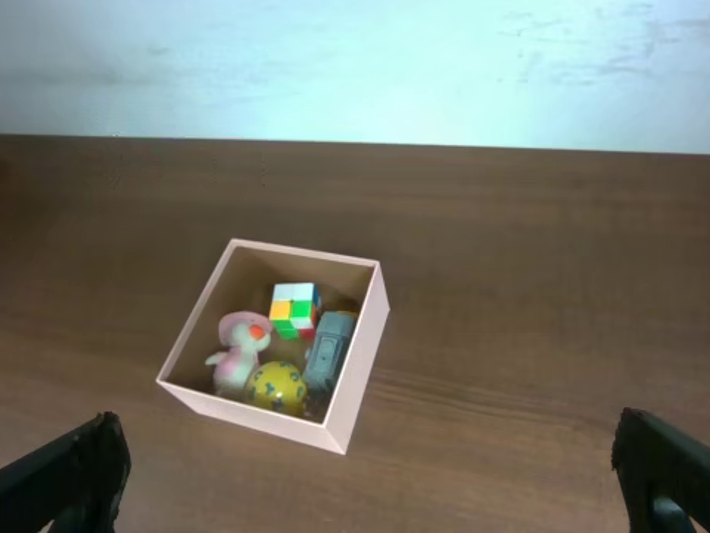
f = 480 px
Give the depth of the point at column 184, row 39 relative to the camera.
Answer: 0.710 meters
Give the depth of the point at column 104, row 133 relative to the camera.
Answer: 0.923 meters
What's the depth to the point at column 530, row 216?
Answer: 0.653 meters
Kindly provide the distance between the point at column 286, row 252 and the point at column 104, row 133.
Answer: 0.593 meters
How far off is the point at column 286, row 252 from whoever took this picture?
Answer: 0.561 meters
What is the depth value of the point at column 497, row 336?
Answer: 0.562 meters
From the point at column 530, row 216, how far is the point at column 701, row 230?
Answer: 0.208 meters
